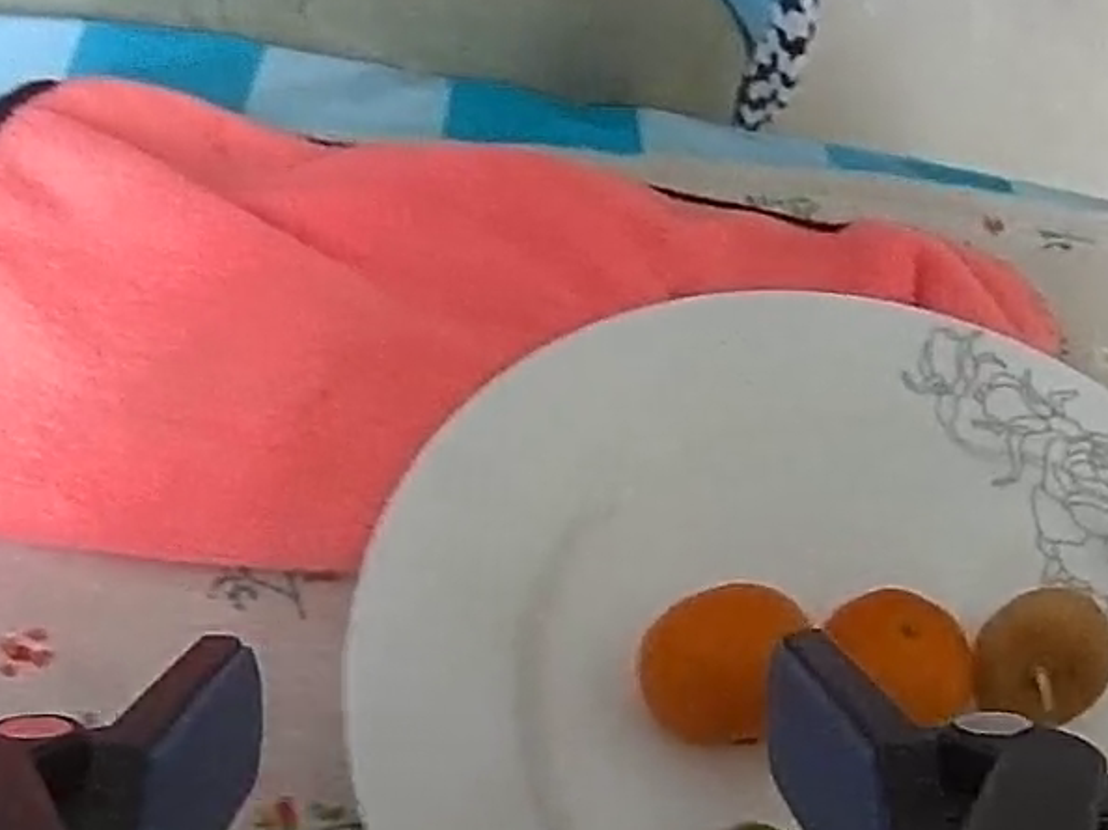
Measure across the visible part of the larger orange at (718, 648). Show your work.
Physical size ≈ 2.9 cm
Edges: (681, 737), (746, 582)
Size in pixels = √((746 - 681)² + (737 - 582)²) = 168 px
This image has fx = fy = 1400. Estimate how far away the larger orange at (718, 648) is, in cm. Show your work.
Distance from the camera = focal length · physical size / size in pixels = 1400 · 2.9 / 168 = 24.2 cm
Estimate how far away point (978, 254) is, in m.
0.339
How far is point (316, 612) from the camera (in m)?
0.263
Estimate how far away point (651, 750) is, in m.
0.242
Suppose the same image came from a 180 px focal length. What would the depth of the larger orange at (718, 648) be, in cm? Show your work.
Distance from the camera = focal length · physical size / size in pixels = 180 · 2.9 / 168 = 3.1 cm
